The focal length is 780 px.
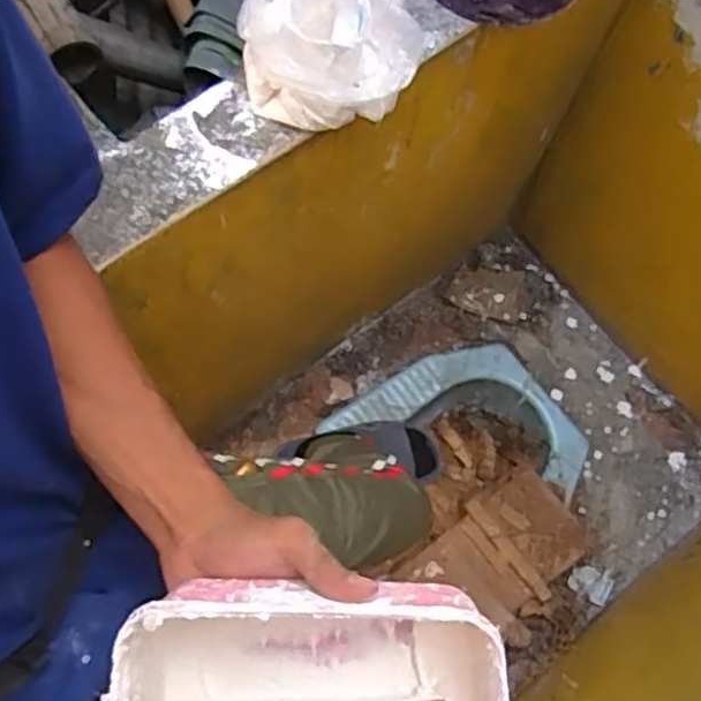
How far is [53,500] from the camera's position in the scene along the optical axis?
46.8 centimetres

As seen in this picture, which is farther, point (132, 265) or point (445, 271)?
point (445, 271)

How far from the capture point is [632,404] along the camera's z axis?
55.47 inches

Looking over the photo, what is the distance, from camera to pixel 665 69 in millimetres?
980

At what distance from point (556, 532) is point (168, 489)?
965 mm

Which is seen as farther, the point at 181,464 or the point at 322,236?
the point at 322,236

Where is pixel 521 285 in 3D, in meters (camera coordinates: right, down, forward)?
(0.316, -0.120, 1.457)

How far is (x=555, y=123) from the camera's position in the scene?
1.169 m

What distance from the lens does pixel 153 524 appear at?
456 mm

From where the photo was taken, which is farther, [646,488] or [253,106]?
[646,488]

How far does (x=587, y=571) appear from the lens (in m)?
1.300

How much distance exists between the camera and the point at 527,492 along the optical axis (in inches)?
51.42

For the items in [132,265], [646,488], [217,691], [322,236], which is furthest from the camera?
[646,488]

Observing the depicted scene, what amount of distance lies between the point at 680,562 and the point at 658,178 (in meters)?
0.613

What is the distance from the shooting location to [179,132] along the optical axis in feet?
2.293

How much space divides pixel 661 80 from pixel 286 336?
576 mm

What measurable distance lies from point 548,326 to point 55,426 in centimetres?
113.5

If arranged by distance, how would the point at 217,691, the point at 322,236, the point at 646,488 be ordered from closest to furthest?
the point at 217,691
the point at 322,236
the point at 646,488

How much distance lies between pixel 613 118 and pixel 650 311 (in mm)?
361

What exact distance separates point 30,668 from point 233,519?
17.9 cm

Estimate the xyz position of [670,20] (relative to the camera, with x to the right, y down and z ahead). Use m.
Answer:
(0.374, -0.386, 0.928)

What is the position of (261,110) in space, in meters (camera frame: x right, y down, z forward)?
(-0.081, -0.217, 0.710)

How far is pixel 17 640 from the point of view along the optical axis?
18.32 inches
